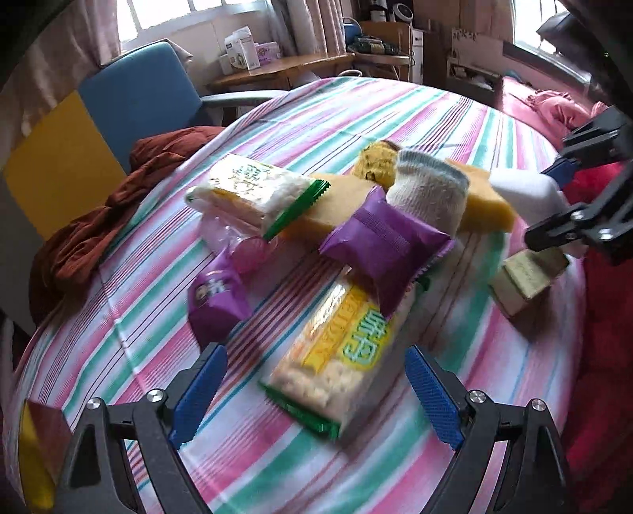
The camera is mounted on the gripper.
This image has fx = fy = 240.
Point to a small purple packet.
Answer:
(218, 297)
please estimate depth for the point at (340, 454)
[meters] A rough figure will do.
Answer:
0.11 metres.
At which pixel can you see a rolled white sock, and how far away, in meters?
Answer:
(427, 190), 0.13 metres
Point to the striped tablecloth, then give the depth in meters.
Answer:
(396, 111), 0.33 metres
